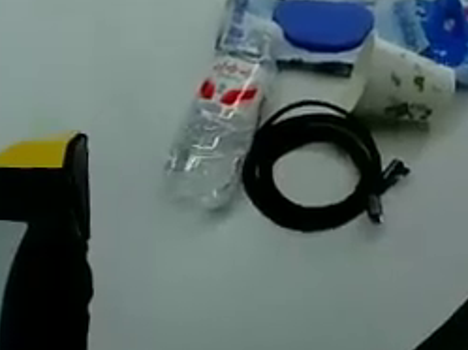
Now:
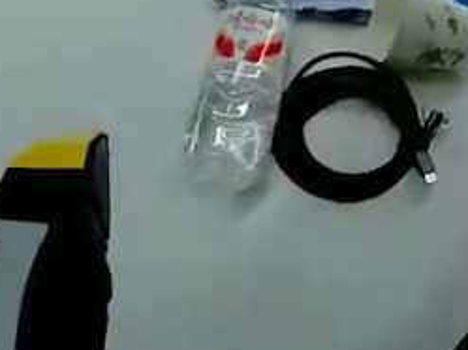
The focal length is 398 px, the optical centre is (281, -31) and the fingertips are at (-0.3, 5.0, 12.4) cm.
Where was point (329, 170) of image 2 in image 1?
[291, 202]
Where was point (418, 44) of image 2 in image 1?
[384, 99]
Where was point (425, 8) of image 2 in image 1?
[392, 67]
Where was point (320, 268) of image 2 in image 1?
[269, 283]
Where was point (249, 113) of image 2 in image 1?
[219, 147]
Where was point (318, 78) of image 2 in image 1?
[289, 123]
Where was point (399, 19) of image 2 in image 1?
[366, 76]
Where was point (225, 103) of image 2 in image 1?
[200, 136]
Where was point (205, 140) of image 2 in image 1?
[183, 164]
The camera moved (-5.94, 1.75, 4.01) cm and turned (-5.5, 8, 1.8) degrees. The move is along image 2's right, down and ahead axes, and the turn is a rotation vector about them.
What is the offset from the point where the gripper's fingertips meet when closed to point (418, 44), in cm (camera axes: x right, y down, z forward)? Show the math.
Same point in image 1: (384, 99)
Lens distortion: significant, but it mostly cancels in the depth
Corrected for the turn = (384, 99) rotated by (5.5, -8, -1.8) degrees = (328, 53)
Disparity in x = 328 − 418 = -90 px
Pixels from centre = 328 − 281 = 47 px
Depth = (focal length × move right − pixels from centre × move ahead) ÷ disparity = (398 × (-5.94) − 47 × 4.01) ÷ (-90) = (-2364.12 − 188.47) ÷ (-90) = -2552.59 ÷ (-90) = 28.4 cm
Right of the camera ≈ 10.2 cm
Down from the camera ≈ 5.6 cm
Offset = (right, down, depth) − fingertips = (10.2, 5.6, 28.4) − (-0.3, 5.0, 12.4) = (10.5, 0.6, 16.0) cm
Would the fingertips close on that exact spot? no
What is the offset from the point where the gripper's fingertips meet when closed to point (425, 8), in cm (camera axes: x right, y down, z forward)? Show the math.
Same point in image 1: (392, 67)
Lens distortion: small
Corrected for the turn = (392, 67) rotated by (5.5, -8, -1.8) degrees = (335, 23)
Disparity in x = 335 − 425 = -90 px
Pixels from centre = 335 − 281 = 54 px
Depth = (focal length × move right − pixels from centre × move ahead) ÷ disparity = (398 × (-5.94) − 54 × 4.01) ÷ (-90) = (-2364.12 − 216.54) ÷ (-90) = -2580.66 ÷ (-90) = 28.7 cm
Right of the camera ≈ 10.9 cm
Down from the camera ≈ 2.9 cm
Offset = (right, down, depth) − fingertips = (10.9, 2.9, 28.7) − (-0.3, 5.0, 12.4) = (11.2, -2.1, 16.3) cm
Would the fingertips close on that exact spot? no
